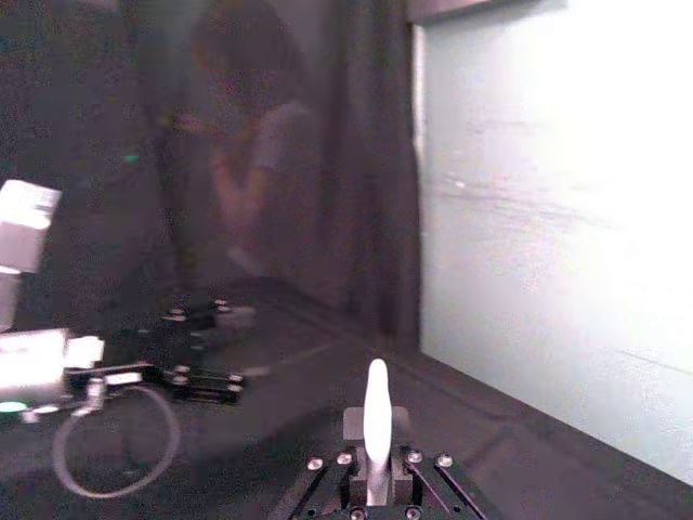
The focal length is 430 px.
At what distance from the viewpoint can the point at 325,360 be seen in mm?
561

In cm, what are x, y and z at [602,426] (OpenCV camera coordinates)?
(42.9, 27.7, 70.6)

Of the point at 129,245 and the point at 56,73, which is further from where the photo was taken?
the point at 129,245

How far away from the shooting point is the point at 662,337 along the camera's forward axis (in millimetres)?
611

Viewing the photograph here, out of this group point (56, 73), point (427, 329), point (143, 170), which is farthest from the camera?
point (427, 329)

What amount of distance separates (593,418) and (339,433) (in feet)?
1.718

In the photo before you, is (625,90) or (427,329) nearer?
(625,90)

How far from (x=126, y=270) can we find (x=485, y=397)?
626 millimetres

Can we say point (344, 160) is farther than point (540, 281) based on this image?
Yes

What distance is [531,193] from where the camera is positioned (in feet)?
2.354

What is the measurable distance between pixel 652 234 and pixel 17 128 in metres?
0.924

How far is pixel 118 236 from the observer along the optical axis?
728 millimetres

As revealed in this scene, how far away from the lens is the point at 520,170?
72.4 cm

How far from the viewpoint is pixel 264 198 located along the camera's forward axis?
835 millimetres

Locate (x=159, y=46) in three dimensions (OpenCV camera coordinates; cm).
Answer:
(-29.6, -34.2, 67.2)

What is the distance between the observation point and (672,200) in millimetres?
567

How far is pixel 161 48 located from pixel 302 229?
398 mm

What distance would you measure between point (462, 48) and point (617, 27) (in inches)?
9.94

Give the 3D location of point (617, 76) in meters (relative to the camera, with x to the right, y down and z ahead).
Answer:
(0.377, -0.256, 0.585)

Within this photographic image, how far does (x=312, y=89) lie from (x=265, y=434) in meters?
0.621

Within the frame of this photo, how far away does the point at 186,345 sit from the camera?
14.34 inches

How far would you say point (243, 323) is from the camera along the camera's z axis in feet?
1.393

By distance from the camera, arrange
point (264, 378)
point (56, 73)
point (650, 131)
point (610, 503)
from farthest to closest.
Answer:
1. point (56, 73)
2. point (650, 131)
3. point (264, 378)
4. point (610, 503)
